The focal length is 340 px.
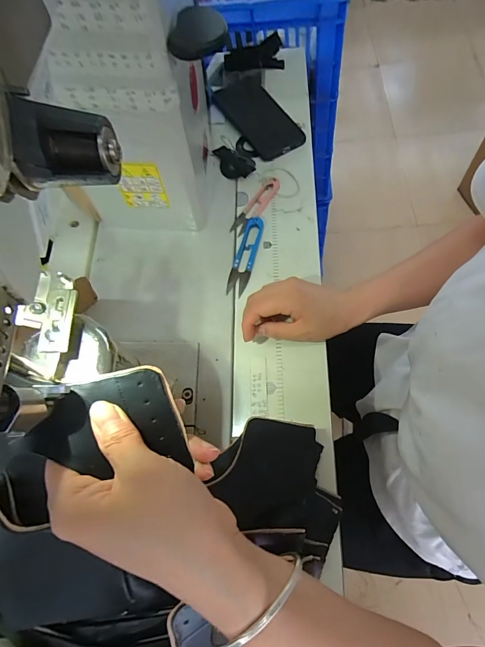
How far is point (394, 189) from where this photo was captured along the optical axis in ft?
5.53

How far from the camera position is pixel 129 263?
46.6 cm

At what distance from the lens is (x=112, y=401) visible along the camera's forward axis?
215mm

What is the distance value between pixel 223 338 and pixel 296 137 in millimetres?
332

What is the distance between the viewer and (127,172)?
405 millimetres

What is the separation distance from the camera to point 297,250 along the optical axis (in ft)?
1.52

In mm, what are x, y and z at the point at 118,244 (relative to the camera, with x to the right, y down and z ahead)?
(-151, -94, 478)

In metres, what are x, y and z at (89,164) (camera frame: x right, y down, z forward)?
(-0.044, -0.046, 0.117)

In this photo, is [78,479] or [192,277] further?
[192,277]

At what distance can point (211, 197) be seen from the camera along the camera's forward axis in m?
0.51

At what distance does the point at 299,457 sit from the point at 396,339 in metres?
0.26

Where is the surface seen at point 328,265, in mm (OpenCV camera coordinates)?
(355, -217, 1328)

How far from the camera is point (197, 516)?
6.54 inches

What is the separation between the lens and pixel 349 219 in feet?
5.79

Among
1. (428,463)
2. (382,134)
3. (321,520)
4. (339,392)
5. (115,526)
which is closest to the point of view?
(115,526)

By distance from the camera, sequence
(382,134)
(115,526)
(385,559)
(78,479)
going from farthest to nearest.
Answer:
(382,134) → (385,559) → (78,479) → (115,526)

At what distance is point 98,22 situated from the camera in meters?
0.29

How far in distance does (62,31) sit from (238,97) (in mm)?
348

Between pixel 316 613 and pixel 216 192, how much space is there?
48.8 centimetres

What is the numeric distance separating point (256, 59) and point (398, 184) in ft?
4.36

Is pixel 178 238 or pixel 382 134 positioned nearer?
pixel 178 238

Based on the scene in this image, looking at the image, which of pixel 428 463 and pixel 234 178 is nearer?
pixel 428 463

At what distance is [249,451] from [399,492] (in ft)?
0.76
